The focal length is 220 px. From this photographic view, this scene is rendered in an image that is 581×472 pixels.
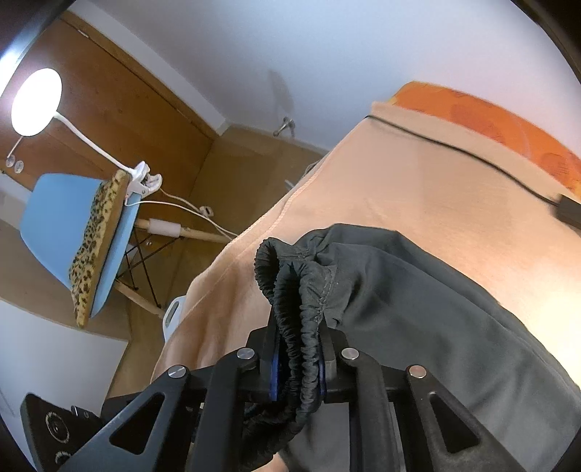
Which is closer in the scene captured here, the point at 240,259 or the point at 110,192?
the point at 240,259

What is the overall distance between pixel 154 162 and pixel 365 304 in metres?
1.171

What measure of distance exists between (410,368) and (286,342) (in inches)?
1.99

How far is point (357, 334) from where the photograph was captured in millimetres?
156

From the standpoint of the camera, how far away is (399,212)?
0.181m

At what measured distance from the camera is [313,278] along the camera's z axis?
0.301 ft

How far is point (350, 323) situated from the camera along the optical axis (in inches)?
6.31

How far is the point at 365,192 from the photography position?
0.204m

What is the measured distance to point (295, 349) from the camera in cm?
8.2

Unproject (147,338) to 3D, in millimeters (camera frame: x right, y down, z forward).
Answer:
(-748, 463, 928)

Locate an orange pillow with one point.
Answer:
(490, 119)

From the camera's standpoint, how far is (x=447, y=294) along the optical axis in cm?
13.4

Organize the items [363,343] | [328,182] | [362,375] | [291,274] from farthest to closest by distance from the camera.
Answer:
[328,182] → [363,343] → [291,274] → [362,375]

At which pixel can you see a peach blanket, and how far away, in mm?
(418, 188), 179 mm

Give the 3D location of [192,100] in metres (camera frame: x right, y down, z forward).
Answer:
(-0.534, -0.821, 0.930)

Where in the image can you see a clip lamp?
[36,101]

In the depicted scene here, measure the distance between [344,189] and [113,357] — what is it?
1.484 metres

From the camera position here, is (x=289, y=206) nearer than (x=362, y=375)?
No

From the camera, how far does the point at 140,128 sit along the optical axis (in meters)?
0.789

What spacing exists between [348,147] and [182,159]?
44.00 inches

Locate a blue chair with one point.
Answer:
[72,232]
